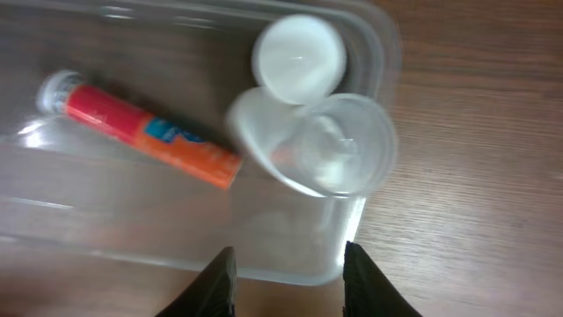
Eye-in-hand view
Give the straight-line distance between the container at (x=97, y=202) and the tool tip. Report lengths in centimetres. About 23.2 cm
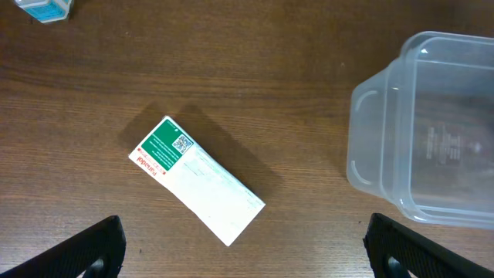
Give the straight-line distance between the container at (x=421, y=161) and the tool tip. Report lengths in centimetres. About 25.8 cm
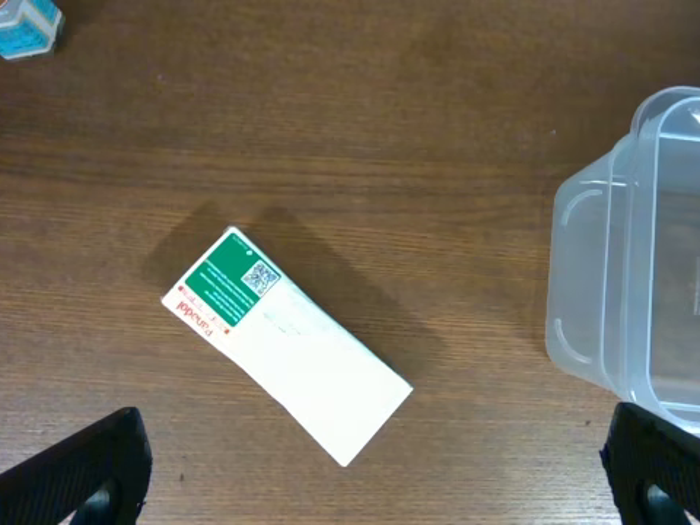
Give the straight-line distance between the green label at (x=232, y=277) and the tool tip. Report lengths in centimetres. About 15.5 cm
